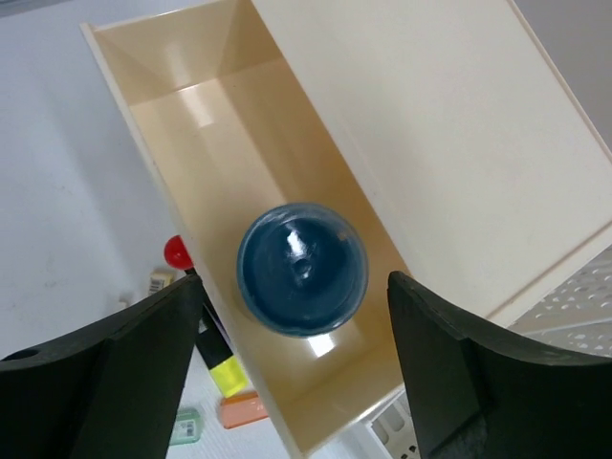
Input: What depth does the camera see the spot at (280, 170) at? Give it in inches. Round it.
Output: 10 in.
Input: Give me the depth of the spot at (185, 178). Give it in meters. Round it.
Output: 0.24 m.
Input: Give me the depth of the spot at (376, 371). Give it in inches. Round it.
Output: 8 in.
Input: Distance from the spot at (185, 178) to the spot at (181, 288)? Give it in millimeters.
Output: 131 mm.
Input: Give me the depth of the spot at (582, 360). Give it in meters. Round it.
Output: 0.06 m.
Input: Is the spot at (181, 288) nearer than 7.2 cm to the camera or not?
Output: No.
